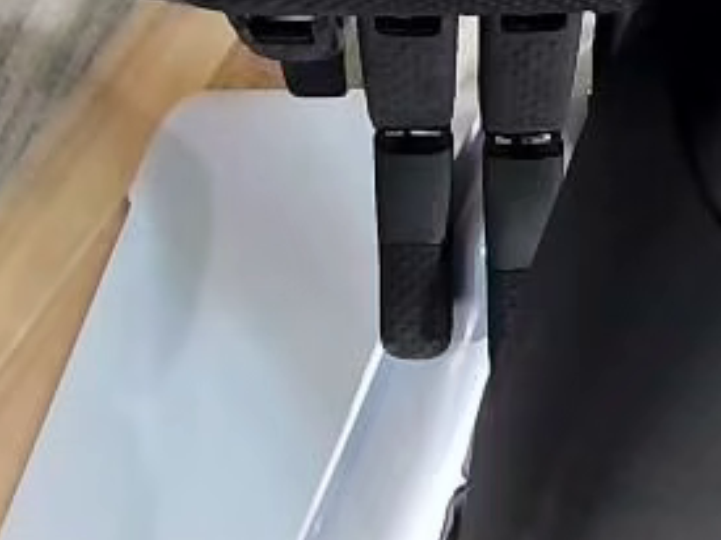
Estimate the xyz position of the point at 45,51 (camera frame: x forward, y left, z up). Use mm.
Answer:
(545, 205, 146)

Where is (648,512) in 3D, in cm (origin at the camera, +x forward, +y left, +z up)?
(7.2, -2.6, -2.2)

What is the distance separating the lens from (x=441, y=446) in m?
0.20

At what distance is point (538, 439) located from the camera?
0.08 meters

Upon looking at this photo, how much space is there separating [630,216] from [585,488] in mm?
27

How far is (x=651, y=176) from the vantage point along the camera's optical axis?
6.0 centimetres

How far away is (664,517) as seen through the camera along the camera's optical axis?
72 mm

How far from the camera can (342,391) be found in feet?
0.71

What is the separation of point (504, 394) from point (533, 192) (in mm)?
71

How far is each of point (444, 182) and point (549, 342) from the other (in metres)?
0.08

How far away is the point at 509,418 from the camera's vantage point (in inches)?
3.27

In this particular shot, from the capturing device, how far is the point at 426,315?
17.6 cm

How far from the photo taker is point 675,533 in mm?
72

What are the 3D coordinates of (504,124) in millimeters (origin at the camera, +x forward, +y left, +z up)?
(141, -26, 26)

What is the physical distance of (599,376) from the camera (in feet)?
0.23
